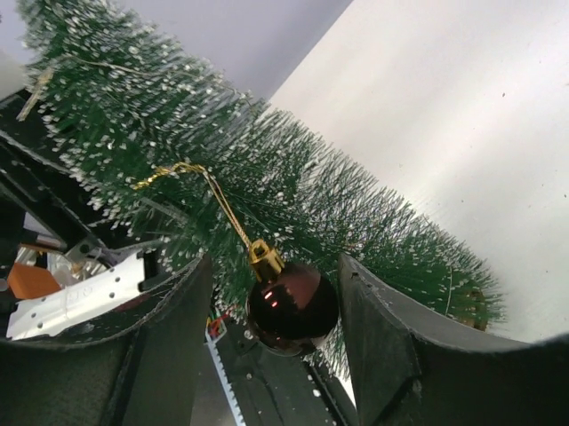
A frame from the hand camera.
1. Of the gripper's left or right sides in the wrist camera view, which one has the tree?
Left.
2. To move the view from the shiny brown bauble over to the tree, should the camera pan right or left?
Left.
3. Which is safer from a crop that removes the bottom part of the photo, the tree or the shiny brown bauble?
The tree.
